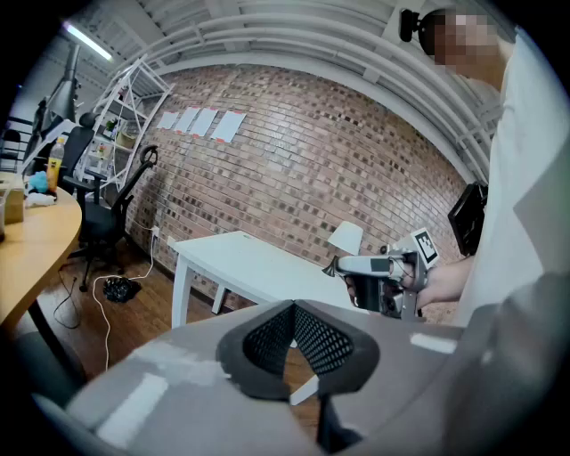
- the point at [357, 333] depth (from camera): 0.06 m
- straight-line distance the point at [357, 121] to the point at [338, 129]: 0.21 m
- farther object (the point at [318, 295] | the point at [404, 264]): The point at [318, 295]
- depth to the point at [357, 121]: 0.88 m
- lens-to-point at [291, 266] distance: 0.71 m
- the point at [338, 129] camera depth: 0.89 m
